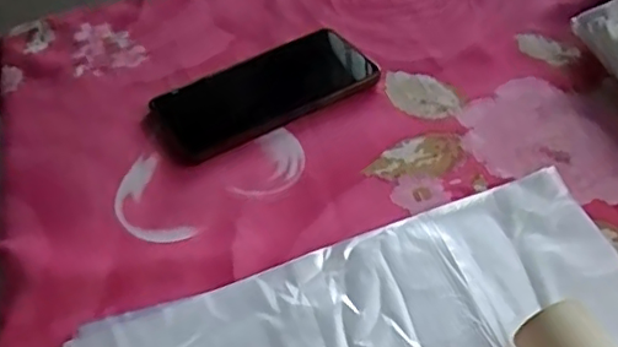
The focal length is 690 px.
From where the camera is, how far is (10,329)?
39.7 cm

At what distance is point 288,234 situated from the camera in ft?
1.399

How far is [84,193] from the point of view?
0.461 m

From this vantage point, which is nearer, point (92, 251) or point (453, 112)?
point (92, 251)

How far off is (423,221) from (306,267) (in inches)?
3.02

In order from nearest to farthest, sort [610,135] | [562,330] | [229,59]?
[562,330], [610,135], [229,59]

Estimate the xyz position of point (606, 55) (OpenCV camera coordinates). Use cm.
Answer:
(21.4, -8.5, 50.7)

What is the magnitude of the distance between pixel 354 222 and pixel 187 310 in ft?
0.384

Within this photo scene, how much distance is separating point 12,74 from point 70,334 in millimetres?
268

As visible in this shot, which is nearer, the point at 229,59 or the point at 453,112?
the point at 453,112

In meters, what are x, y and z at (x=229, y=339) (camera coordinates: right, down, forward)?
(-0.043, 0.090, 0.372)

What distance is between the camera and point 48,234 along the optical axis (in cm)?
44.6

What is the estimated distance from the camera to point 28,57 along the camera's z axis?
22.77 inches

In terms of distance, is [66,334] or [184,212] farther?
[184,212]

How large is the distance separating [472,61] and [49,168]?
0.324m

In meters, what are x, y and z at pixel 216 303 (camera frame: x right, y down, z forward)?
(-0.052, 0.074, 0.387)

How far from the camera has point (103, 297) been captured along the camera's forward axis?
39.9 centimetres

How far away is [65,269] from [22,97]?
0.626 ft

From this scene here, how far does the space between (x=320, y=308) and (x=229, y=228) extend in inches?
3.38

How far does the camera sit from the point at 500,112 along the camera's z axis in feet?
1.626

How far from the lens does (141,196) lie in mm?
457

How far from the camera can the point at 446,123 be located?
0.492m

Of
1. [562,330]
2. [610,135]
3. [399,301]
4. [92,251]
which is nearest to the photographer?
[562,330]
